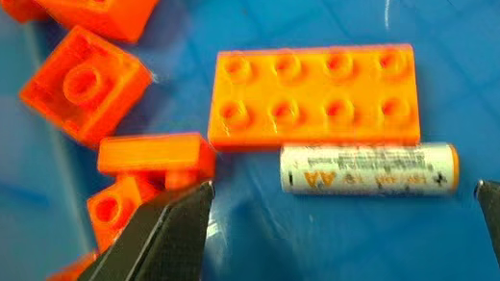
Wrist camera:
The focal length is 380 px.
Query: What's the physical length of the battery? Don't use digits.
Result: five centimetres
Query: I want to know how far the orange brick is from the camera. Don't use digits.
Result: twelve centimetres
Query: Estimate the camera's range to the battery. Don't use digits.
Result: eleven centimetres
